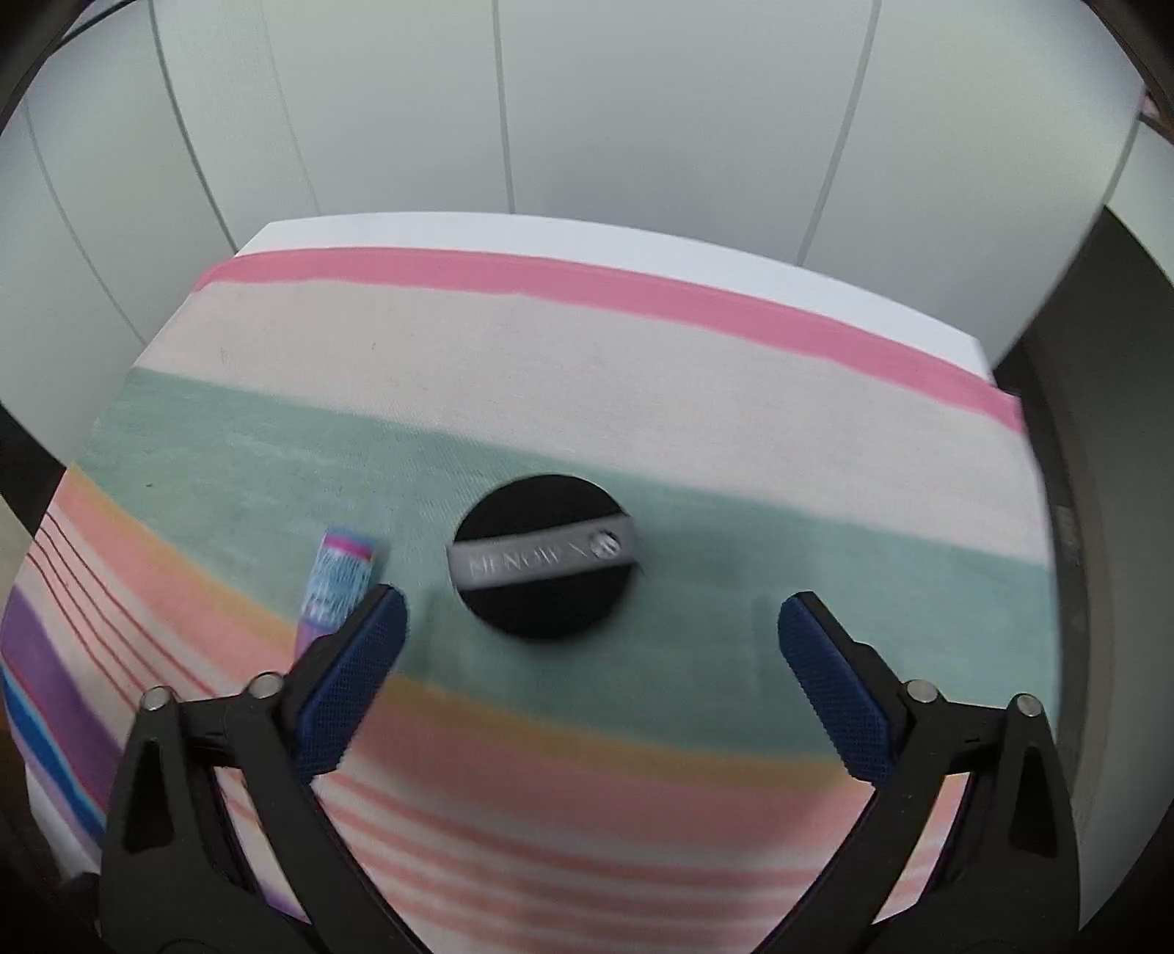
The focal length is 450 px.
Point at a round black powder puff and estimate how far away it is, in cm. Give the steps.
Position in the image: (541, 557)
Edge pixels: (449, 559), (634, 554)
Span in the image = sqrt((634 - 449)**2 + (559 - 554)**2) = 185 px
True span ~ 5.3 cm
Depth = focal length * true span / span in the image = 450 * 5.3 / 185 = 12.9 cm
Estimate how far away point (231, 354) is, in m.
0.19
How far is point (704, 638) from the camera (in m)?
0.13
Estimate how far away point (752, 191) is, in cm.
51.3
